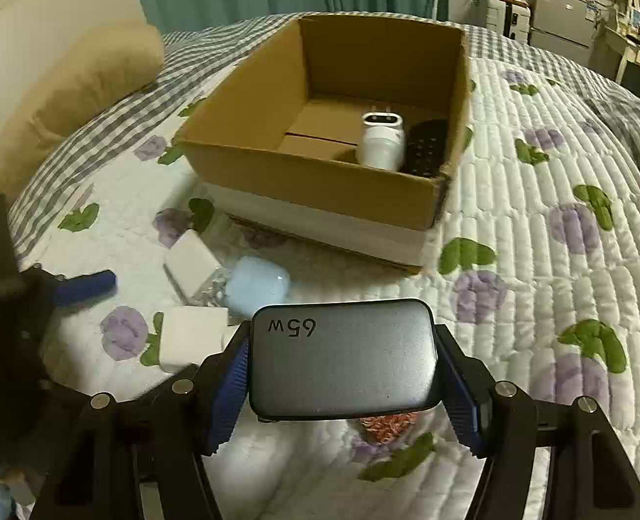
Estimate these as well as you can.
[request] Quick check: how far is point [565, 192] from the point @ [424, 147] in inches? No need to be exact.
[reply] That's roughly 5in.
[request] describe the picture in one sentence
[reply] A black gripper holds a grey 65W charger above a floral quilted bed, with an open cardboard box and several white and light blue chargers or adapters nearby.
[request] What's the distance from my viewpoint to point [255, 433] in inches? No need to be exact.
[reply] Close to 7in.
[request] Is point [352, 388] nearer to the camera than the white plug @ [383, 138], or the other way round?
[reply] Point [352, 388] is nearer.
[request] is the point @ [424, 147] further away than 5in from cam
(yes/no)
[reply] Yes
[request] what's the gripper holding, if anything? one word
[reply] charger
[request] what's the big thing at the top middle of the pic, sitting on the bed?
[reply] an open cardboard box
